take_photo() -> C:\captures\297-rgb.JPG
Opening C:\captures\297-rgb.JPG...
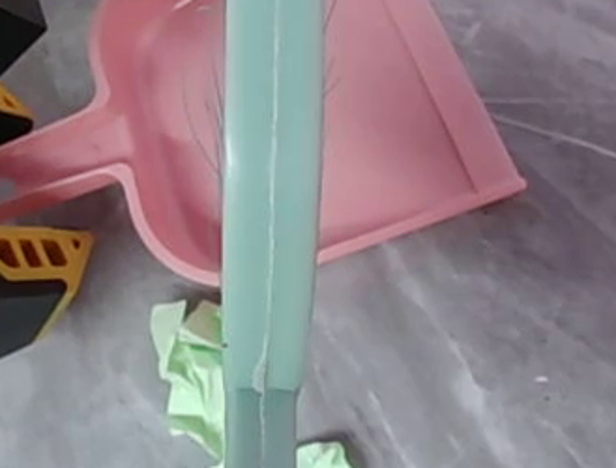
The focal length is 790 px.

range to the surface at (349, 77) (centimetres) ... 28.6
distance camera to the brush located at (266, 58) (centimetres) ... 7.4
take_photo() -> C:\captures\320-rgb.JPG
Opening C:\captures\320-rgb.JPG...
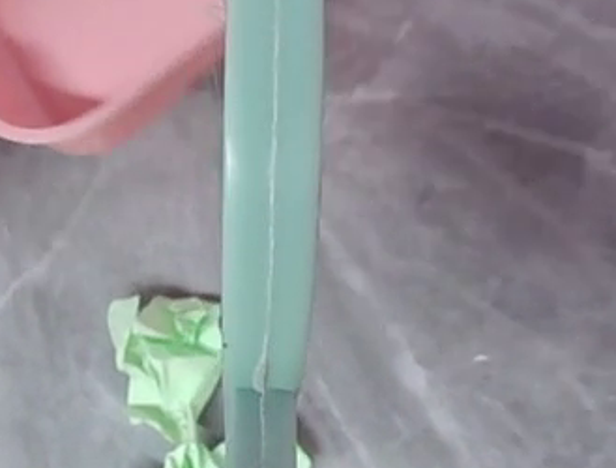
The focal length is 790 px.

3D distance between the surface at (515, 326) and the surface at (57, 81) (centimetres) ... 17.4
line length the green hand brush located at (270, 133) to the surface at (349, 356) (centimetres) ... 20.6
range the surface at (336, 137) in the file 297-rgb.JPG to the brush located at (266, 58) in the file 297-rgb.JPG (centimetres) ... 20.9
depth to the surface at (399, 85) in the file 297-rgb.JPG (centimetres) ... 28.1
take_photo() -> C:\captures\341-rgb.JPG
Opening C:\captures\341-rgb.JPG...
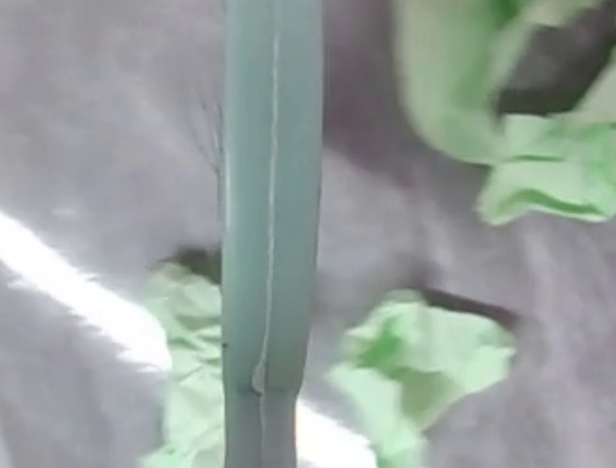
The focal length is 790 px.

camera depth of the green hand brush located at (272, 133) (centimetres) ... 7.4
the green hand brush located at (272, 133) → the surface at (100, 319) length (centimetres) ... 19.7
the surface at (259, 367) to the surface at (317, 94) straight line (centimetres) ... 3.0
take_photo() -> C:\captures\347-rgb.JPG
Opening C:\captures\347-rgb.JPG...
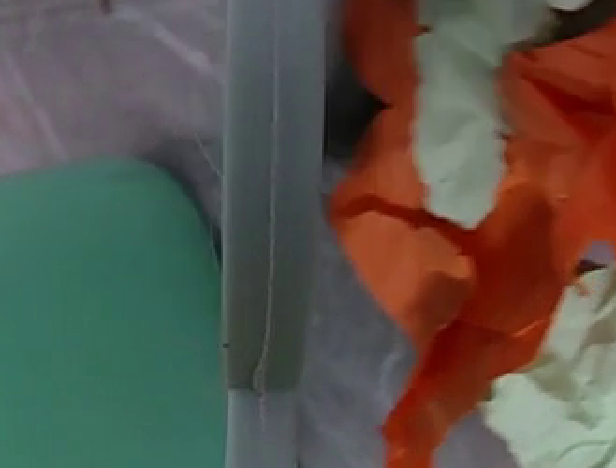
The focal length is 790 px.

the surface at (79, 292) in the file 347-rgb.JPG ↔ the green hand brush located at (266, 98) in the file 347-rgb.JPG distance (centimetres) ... 17.2
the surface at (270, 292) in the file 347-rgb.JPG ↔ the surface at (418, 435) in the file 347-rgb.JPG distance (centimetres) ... 9.6
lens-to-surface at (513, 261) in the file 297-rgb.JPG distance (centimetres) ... 25.8
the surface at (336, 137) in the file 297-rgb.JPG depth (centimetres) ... 28.2
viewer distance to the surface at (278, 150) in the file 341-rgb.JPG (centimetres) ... 7.5
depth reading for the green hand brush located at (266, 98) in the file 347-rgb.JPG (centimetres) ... 7.4
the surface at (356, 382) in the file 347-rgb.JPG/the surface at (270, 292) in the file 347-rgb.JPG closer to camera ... surface at (270, 292) in the file 347-rgb.JPG
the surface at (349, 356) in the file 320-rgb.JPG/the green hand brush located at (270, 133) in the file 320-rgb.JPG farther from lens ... surface at (349, 356) in the file 320-rgb.JPG
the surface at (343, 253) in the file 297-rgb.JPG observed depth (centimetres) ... 27.0
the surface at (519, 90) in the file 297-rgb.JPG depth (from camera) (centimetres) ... 27.1
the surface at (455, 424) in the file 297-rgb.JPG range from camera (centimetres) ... 25.0
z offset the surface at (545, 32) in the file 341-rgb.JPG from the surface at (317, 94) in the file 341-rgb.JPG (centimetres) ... 14.8
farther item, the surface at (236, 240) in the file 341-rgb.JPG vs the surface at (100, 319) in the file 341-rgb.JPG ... surface at (100, 319) in the file 341-rgb.JPG
